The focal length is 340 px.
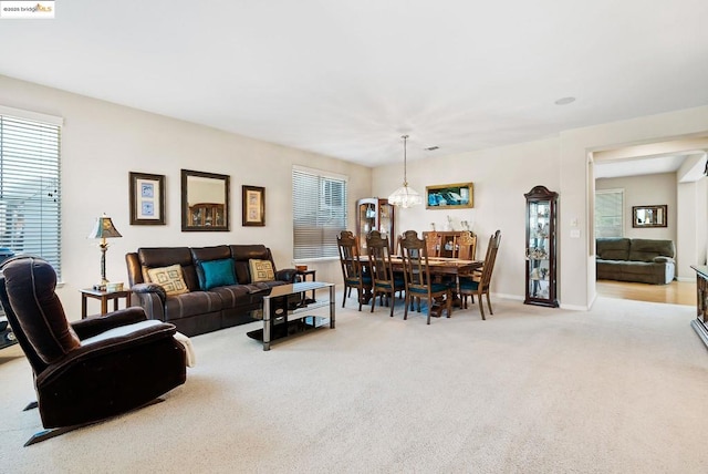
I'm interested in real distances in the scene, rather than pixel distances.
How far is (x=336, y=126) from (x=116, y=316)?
139 inches

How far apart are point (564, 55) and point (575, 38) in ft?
0.91

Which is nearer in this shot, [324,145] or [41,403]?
[41,403]

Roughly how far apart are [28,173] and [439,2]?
13.8 ft

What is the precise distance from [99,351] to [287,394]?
1209 mm

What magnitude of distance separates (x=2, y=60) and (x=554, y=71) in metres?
5.06

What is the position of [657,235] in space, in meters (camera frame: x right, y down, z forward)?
(7.75, -0.04, 8.66)

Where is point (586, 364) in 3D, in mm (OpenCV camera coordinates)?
(2033, 1116, 2961)

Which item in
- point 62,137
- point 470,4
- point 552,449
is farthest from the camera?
point 62,137

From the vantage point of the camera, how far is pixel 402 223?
24.3 ft

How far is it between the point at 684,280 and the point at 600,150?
5631 mm

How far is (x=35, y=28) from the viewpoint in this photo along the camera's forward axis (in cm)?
256

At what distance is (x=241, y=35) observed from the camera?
2676 mm

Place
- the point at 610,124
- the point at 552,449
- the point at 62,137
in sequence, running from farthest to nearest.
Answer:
the point at 610,124, the point at 62,137, the point at 552,449

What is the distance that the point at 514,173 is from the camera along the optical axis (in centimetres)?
591

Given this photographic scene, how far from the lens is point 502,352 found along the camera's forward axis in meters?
3.25

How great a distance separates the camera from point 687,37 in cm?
267

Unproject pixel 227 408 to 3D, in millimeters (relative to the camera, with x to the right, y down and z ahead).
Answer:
(-835, 1127, 2236)

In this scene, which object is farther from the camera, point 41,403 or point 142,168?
point 142,168

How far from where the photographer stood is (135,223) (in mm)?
4223

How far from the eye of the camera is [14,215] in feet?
11.1

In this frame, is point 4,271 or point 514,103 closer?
point 4,271

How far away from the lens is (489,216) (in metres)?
6.20
